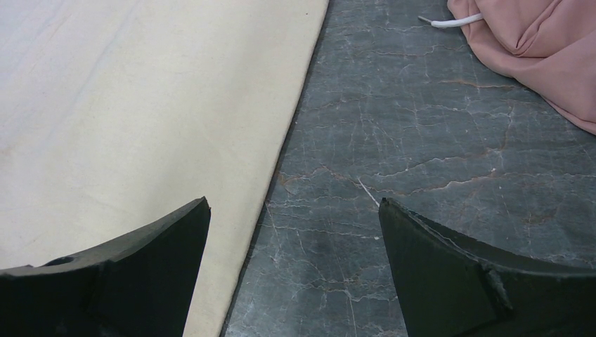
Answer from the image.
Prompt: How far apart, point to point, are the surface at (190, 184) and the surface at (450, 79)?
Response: 247 millimetres

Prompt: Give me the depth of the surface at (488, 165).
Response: 231 millimetres

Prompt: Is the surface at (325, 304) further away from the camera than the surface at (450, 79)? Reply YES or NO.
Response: NO

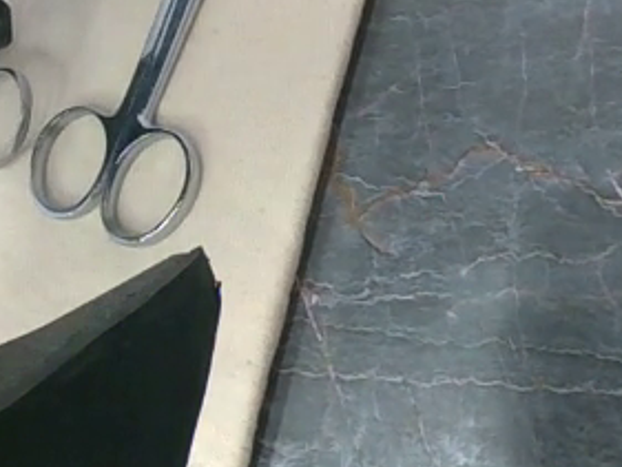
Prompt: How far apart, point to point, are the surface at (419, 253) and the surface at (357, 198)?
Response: 22 millimetres

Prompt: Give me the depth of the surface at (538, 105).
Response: 212 millimetres

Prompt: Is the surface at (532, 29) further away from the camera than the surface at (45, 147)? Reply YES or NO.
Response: NO

